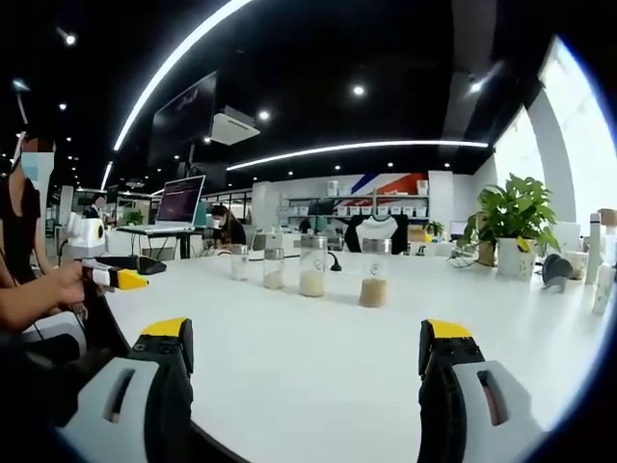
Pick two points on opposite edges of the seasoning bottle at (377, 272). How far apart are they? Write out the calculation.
Physical size ≈ 4.2 cm
Endpoints: (362, 272), (386, 273)
Size in pixels = √((386 - 362)² + (273 - 272)²) = 24 px
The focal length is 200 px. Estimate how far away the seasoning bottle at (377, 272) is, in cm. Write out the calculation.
Distance from the camera = focal length · physical size / size in pixels = 200 · 4.2 / 24 = 35.0 cm
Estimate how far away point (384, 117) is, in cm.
313.3
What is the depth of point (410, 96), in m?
2.40
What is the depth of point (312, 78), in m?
2.34
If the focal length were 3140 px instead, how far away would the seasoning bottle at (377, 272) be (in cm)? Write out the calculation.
Distance from the camera = focal length · physical size / size in pixels = 3140 · 4.2 / 24 = 549.5 cm
